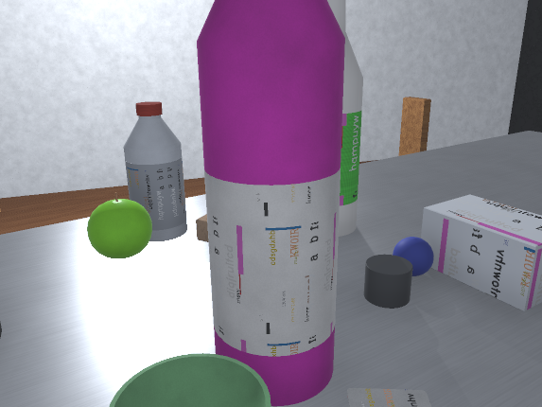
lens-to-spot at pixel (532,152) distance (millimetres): 972
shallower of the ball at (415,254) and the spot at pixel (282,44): spot at pixel (282,44)
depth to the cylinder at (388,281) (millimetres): 423
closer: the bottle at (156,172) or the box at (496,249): box
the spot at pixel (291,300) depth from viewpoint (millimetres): 294
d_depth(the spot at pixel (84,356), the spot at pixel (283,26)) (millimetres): 127
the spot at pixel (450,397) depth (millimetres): 328
